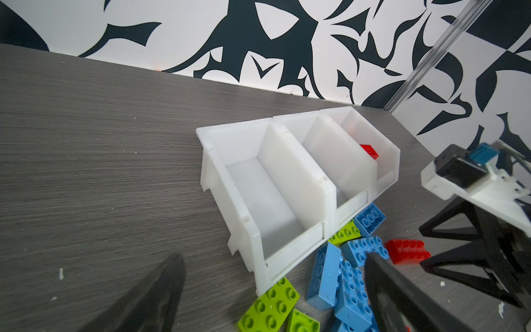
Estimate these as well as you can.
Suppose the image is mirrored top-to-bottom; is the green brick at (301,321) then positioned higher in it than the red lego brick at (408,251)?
Yes.
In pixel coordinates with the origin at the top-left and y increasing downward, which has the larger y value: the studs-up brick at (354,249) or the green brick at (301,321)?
The green brick.
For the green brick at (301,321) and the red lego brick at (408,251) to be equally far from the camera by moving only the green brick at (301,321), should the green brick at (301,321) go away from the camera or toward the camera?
Away from the camera.
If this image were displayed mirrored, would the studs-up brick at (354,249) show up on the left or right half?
Left.
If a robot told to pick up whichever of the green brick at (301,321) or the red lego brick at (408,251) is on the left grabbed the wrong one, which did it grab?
The red lego brick.
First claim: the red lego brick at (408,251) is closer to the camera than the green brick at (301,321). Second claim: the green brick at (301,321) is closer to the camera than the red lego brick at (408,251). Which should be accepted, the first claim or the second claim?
The second claim.
